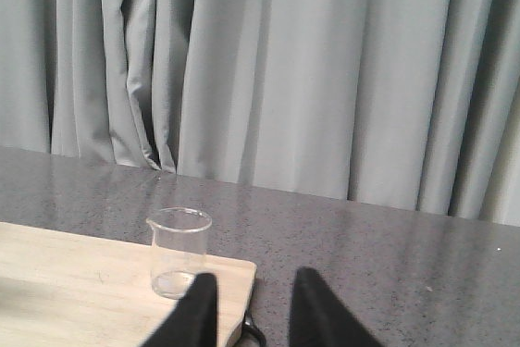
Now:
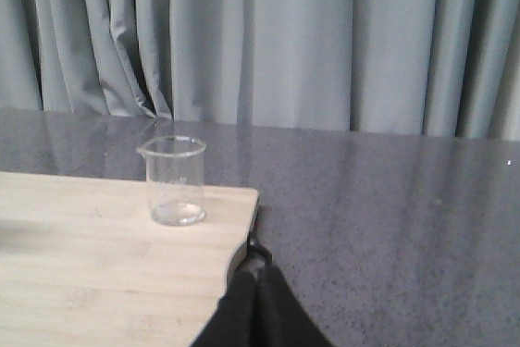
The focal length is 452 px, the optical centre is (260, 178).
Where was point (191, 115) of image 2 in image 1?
[194, 170]
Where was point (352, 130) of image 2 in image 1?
[349, 198]
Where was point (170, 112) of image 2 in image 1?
[174, 166]
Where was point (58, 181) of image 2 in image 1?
[63, 238]
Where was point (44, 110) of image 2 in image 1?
[52, 154]
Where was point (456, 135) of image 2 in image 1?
[449, 212]
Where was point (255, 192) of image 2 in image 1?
[253, 265]
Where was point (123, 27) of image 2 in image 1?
[139, 83]
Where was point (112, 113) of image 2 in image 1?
[118, 162]
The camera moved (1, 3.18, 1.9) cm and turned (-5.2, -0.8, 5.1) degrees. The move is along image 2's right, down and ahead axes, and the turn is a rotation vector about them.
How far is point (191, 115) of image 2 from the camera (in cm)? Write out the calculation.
Same point in image 1: (194, 170)
Lens distortion: small
Corrected for the turn = (194, 170) rotated by (5.2, 0.8, -5.1) degrees = (198, 135)
Disparity in y = 135 - 115 = 20 px
Pixels from centre = 135 - 178 = -43 px
Depth = (focal length * move down - pixels from centre * move ahead) / disparity = (452 * 3.18 - (-43) * 1.9) / 20 = (1437.36 - (-81.7)) / 20 = 1519.06 / 20 = 76.0 cm
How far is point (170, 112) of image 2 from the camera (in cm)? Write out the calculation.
Same point in image 1: (174, 166)
Lens distortion: small
Corrected for the turn = (174, 166) rotated by (5.2, 0.8, -5.1) degrees = (177, 132)
Disparity in y = 132 - 112 = 20 px
Pixels from centre = 132 - 178 = -46 px
Depth = (focal length * move down - pixels from centre * move ahead) / disparity = (452 * 3.18 - (-46) * 1.9) / 20 = (1437.36 - (-87.4)) / 20 = 1524.76 / 20 = 76.2 cm
